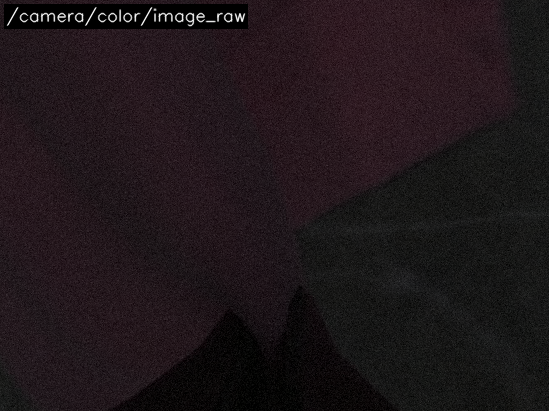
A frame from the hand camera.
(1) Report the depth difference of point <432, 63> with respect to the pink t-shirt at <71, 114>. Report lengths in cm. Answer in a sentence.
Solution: The difference in camera distance, point <432, 63> minus the pink t-shirt at <71, 114>, is 14.0 cm.
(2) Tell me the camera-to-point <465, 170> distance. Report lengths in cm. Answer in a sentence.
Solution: From the viewpoint of this photo, point <465, 170> is 28.6 cm away.
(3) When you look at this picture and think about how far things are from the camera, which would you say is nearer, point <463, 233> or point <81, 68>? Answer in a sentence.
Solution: In the depth comparison of point <463, 233> and point <81, 68>, the closer one is point <81, 68>.
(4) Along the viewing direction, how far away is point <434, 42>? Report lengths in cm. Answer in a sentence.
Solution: Point <434, 42> appears at a camera distance of 26.2 cm.
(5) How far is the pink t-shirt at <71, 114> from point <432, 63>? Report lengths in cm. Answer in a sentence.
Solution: A straight line from the pink t-shirt at <71, 114> to point <432, 63> would be 17.8 cm long.
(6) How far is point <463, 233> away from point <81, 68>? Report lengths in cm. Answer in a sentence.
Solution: Point <463, 233> and point <81, 68> are 21.5 cm apart.
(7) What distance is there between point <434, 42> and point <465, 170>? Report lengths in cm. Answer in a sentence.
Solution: The Euclidean distance from point <434, 42> to point <465, 170> measures 6.0 cm.
